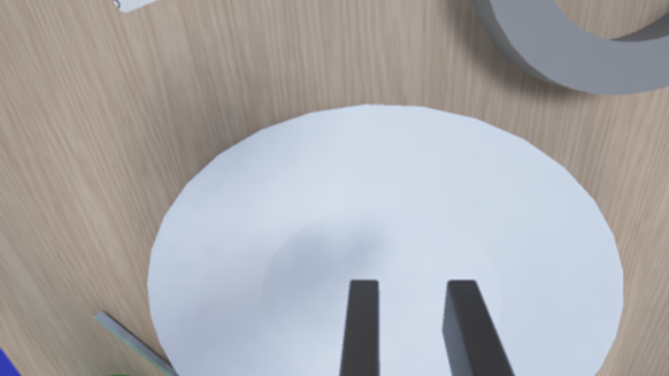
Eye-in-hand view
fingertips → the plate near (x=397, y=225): 2.8 in
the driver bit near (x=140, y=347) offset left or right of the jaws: 6.2 in left
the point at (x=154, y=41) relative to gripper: 4.0 in left, 2.8 in up, 3.0 in forward
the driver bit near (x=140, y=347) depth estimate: 8.8 in
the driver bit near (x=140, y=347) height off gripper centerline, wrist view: 3.9 in down
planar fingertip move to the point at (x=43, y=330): 8.7 in left, 3.6 in down
